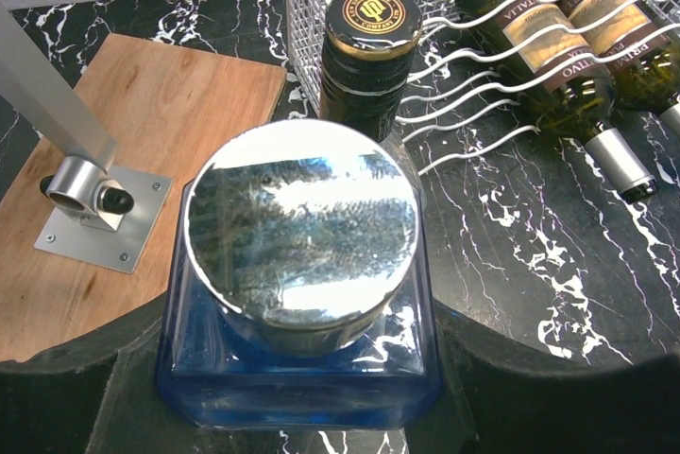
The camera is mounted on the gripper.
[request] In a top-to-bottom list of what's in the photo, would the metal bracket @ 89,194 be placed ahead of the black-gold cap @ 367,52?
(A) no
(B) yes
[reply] A
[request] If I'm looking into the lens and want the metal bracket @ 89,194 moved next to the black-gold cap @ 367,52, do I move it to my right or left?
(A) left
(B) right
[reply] A
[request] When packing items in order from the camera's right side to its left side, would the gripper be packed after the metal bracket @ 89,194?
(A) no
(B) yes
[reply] A
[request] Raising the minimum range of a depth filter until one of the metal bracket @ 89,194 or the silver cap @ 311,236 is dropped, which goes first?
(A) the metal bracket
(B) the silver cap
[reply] B
